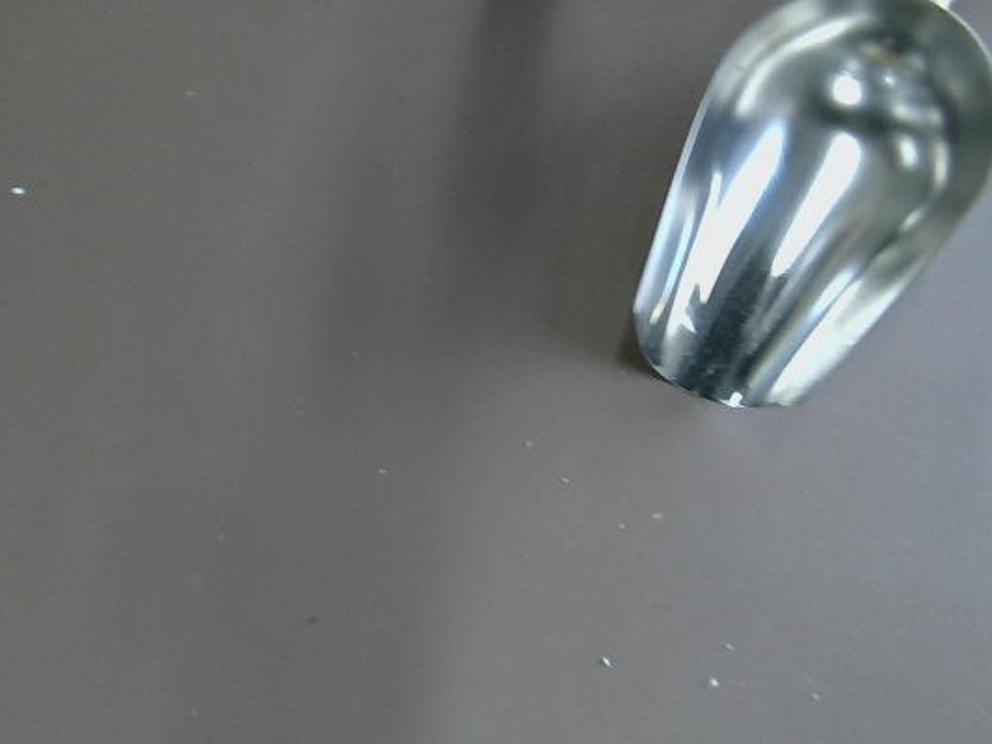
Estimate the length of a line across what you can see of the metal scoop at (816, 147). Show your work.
Physical size ≈ 10.1 cm
Endpoints: (701, 100), (968, 211)
Size in the image = sqrt((968 - 701)^2 + (211 - 100)^2) = 289 px
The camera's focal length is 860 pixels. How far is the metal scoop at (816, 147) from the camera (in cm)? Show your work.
Distance = focal length * physical size / size in the image = 860 * 10.1 / 289 = 30.1 cm
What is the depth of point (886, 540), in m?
0.320
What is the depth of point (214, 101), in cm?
32.4
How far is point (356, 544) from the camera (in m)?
0.315
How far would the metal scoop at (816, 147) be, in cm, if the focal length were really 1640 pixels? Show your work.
Distance = focal length * physical size / size in the image = 1640 * 10.1 / 289 = 57.3 cm
